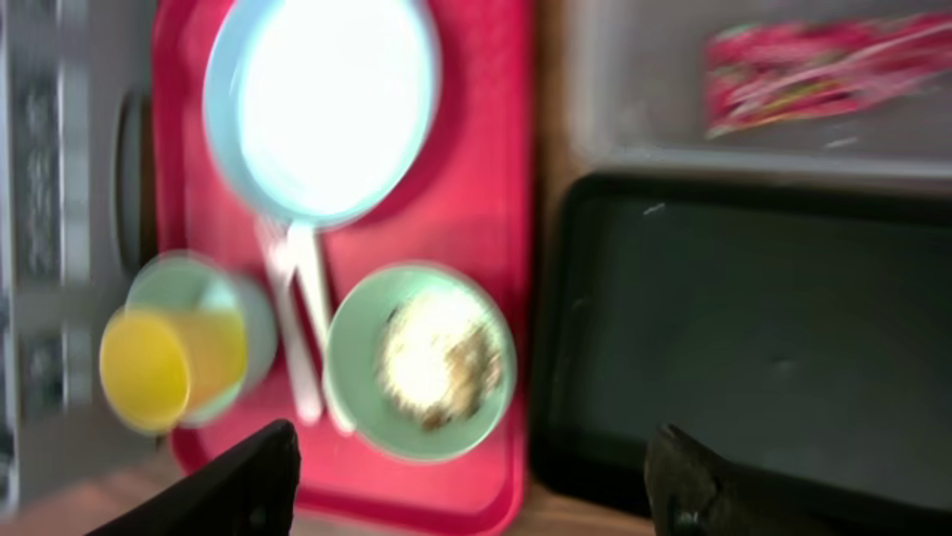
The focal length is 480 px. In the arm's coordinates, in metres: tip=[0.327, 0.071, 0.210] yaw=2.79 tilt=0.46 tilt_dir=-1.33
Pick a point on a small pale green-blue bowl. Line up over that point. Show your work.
Small pale green-blue bowl: at (391, 431)
Spot straight below the gripper: (565, 306)
Gap right in the picture ≈ -0.107 m
Gap up in the picture ≈ -0.082 m
Picture right, in the arm's axes = (cos(yaw), sin(yaw)) = (cos(2.79), sin(2.79)) = (-0.939, 0.344)
Picture up, in the arm's axes = (-sin(yaw), cos(yaw)) = (-0.344, -0.939)
Move = gap right × picture right + gap up × picture up = -0.107 × (-0.939, 0.344) + (-0.082) × (-0.344, -0.939) = (0.129, 0.040) m
New position = tip + move = (0.327, 0.071) + (0.129, 0.040) = (0.456, 0.111) m
Length of the move = √(0.129² + 0.040²) = 0.135 m
Lined up to begin with (within 0.02 m)? 0.135 ≥ 0.02, so no
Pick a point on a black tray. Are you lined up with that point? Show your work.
Black tray: at (745, 310)
Spot straight below the gripper: (565, 306)
Gap right in the picture ≈ 0.101 m
Gap up in the picture ≈ 0.002 m
Picture right, in the arm's axes = (cos(yaw), sin(yaw)) = (cos(2.79), sin(2.79)) = (-0.939, 0.344)
Picture up, in the arm's axes = (-sin(yaw), cos(yaw)) = (-0.344, -0.939)
Move = gap right × picture right + gap up × picture up = 0.101 × (-0.939, 0.344) + 0.002 × (-0.344, -0.939) = (-0.096, 0.033) m
New position = tip + move = (0.327, 0.071) + (-0.096, 0.033) = (0.231, 0.104) m
Length of the move = √((-0.096)² + 0.033²) = 0.102 m
Lined up (within 0.02 m)? 0.102 ≥ 0.02, so no
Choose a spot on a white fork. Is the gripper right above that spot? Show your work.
White fork: at (272, 235)
Spot straight below the gripper: (565, 306)
Gap right in the picture ≈ -0.219 m
Gap up in the picture ≈ 0.044 m
Picture right, in the arm's axes = (cos(yaw), sin(yaw)) = (cos(2.79), sin(2.79)) = (-0.939, 0.344)
Picture up, in the arm's axes = (-sin(yaw), cos(yaw)) = (-0.344, -0.939)
Move = gap right × picture right + gap up × picture up = -0.219 × (-0.939, 0.344) + 0.044 × (-0.344, -0.939) = (0.191, -0.117) m
New position = tip + move = (0.327, 0.071) + (0.191, -0.117) = (0.518, -0.046) m
Length of the move = √(0.191² + (-0.117)²) = 0.224 m
Lined up (within 0.02 m)? 0.224 ≥ 0.02, so no
